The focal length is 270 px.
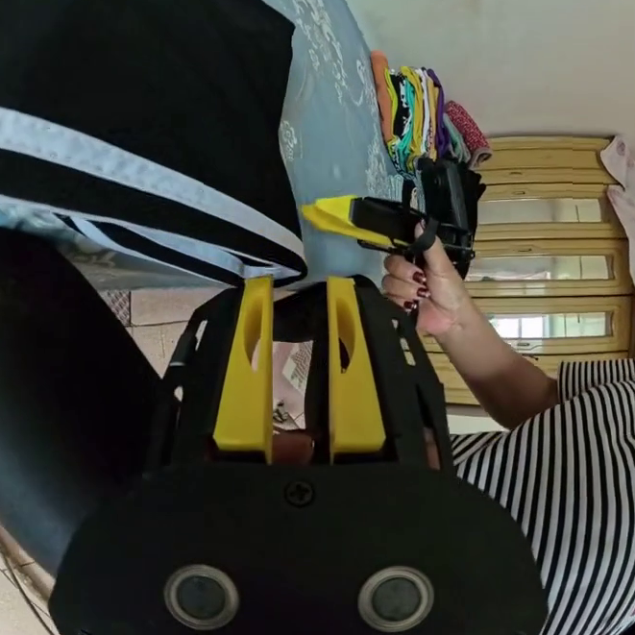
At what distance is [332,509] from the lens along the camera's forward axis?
4.8 centimetres

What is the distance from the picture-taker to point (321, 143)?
45.5 cm

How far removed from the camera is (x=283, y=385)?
1498 mm

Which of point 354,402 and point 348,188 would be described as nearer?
point 354,402

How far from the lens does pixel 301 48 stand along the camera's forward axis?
1.209 ft

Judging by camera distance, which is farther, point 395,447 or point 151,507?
point 395,447

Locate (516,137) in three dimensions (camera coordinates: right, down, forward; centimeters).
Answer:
(161.8, -135.6, 149.8)

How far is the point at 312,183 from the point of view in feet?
1.41

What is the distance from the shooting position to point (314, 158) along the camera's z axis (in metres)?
0.43

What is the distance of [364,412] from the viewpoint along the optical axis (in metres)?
0.07

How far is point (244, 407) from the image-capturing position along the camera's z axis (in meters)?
0.07

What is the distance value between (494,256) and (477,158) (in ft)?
2.47

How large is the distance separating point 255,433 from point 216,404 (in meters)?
0.01

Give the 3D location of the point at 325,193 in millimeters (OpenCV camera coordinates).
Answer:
(16, -232, 476)

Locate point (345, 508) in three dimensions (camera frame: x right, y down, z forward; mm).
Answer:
(6, 40, 49)

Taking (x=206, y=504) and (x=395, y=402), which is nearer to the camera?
(x=206, y=504)

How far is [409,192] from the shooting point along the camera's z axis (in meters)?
0.97

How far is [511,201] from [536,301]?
30.33 inches

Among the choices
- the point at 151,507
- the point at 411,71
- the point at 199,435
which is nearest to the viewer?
the point at 151,507

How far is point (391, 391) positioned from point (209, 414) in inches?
2.06

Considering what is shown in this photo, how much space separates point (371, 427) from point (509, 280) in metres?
2.19

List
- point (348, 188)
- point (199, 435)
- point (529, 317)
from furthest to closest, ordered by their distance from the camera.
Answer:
point (529, 317), point (348, 188), point (199, 435)

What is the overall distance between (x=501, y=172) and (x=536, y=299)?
0.99 m
